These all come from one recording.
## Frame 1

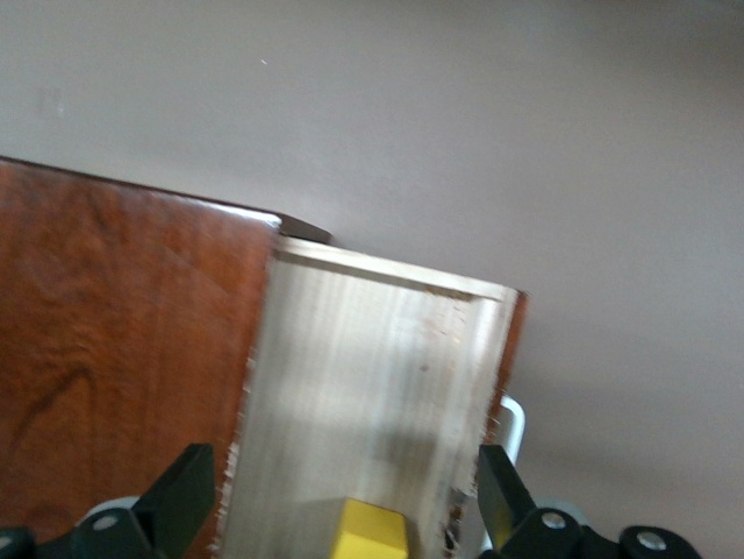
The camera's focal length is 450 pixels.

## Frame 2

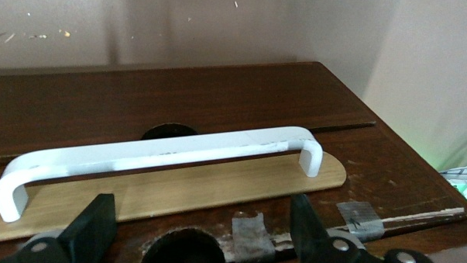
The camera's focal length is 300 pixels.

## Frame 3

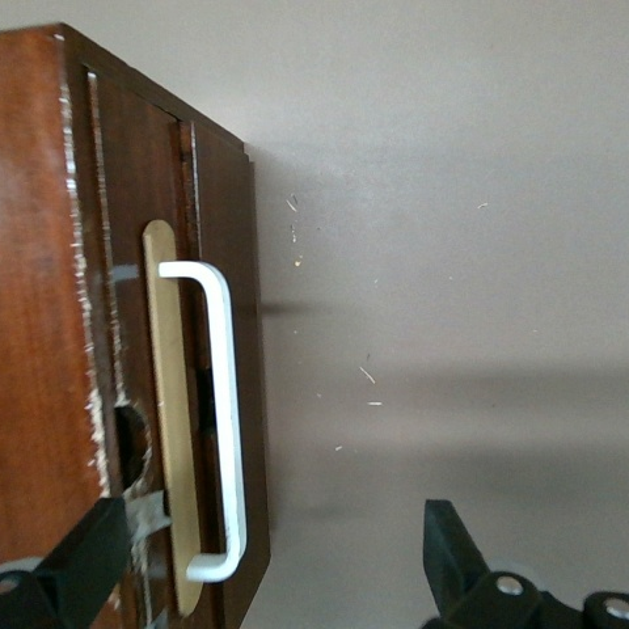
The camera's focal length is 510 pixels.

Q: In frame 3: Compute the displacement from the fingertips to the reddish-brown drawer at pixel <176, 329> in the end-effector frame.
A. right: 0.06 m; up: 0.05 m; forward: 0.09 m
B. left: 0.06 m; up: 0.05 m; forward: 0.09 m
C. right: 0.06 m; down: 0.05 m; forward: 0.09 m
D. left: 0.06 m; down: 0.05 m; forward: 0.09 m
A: B
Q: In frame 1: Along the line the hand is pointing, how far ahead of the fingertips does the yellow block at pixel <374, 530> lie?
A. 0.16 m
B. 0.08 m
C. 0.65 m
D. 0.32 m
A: A
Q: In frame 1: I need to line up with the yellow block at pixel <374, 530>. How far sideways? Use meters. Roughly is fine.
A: right: 0.01 m
